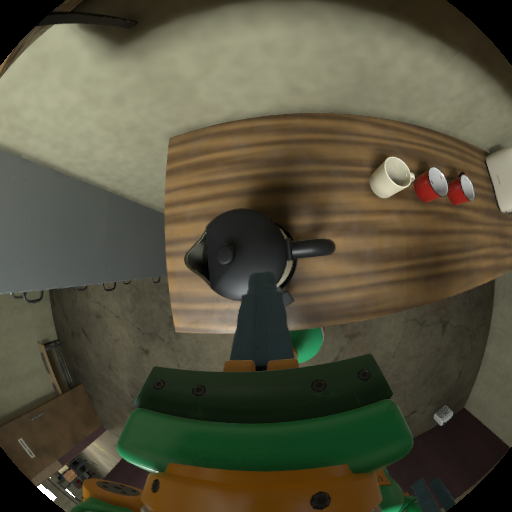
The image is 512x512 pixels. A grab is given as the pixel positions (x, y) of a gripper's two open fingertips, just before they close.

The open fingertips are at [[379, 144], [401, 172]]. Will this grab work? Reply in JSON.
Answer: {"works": false, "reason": "finger_hits_object"}

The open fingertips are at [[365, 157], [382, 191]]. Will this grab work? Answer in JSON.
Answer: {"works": false, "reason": "slips"}

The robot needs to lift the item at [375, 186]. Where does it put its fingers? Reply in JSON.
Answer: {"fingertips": [[380, 161], [403, 191]]}

